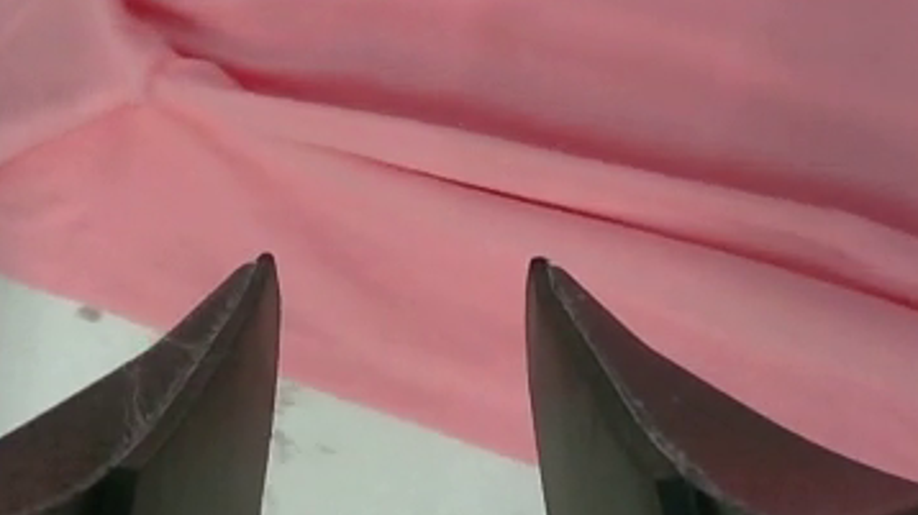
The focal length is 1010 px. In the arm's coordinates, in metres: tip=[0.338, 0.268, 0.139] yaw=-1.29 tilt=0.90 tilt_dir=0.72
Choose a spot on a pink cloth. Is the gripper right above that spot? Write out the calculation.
Pink cloth: at (855, 88)
Where the gripper would land: (608, 204)
Offset right in the picture: about 0.054 m
Offset up in the picture: about 0.028 m
Picture right, in the arm's axes = (cos(yaw), sin(yaw)) = (cos(-1.29), sin(-1.29)) = (0.277, -0.961)
Picture up, in the arm's axes = (-sin(yaw), cos(yaw)) = (0.961, 0.277)
Move = offset right * picture right + offset up * picture up = 0.054 * (0.277, -0.961) + 0.028 * (0.961, 0.277) = (0.042, -0.044) m
Goal = tip + move = (0.338, 0.268) + (0.042, -0.044) = (0.380, 0.224) m
Distance to move = sqrt(0.042^2 + (-0.044)^2) = 0.061 m
Lined up (within 0.02 m)? 0.061 >= 0.02, so no
